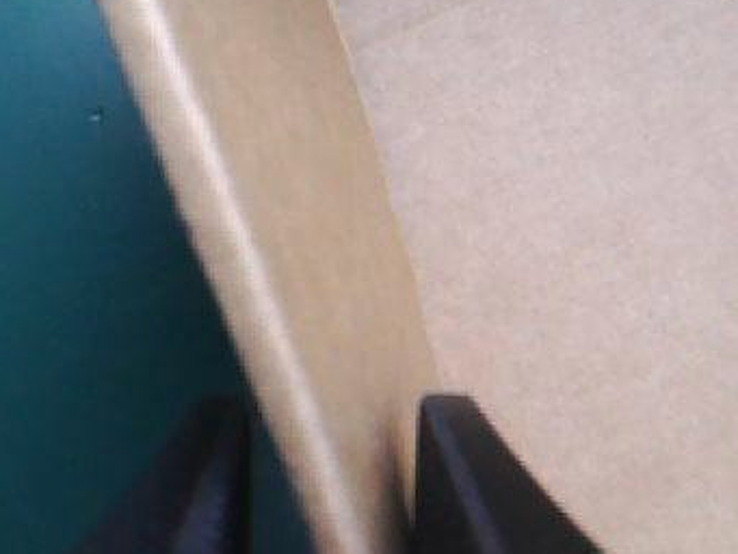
Tell me if the spot at <347, 550> is farther away than the spot at <85, 202>.
Answer:
no
At what distance from the camera does the spot at <18, 397> appear, in metres?
Answer:
Its depth is about 0.204 m.
Find the distance between the spot at <146, 193> and the camera. (in metres)
Answer:
That's 0.201 m.
